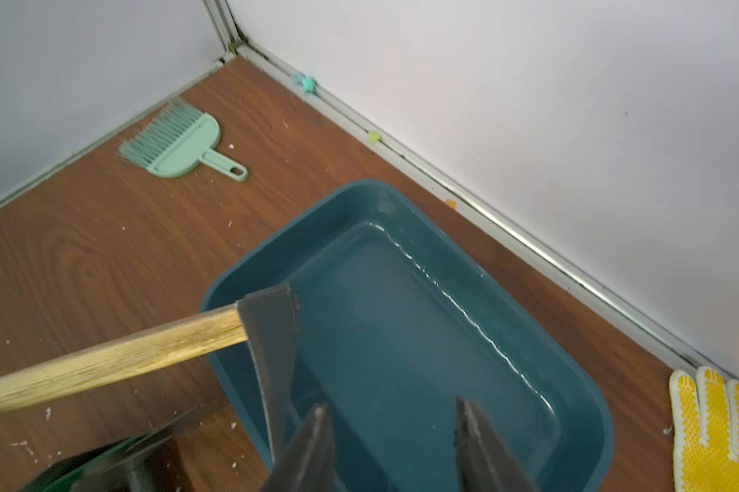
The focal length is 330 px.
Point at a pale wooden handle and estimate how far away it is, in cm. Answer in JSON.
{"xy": [161, 347], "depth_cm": 20.3}
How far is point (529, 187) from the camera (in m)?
0.378
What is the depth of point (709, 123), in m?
0.229
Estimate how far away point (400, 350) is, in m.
0.375
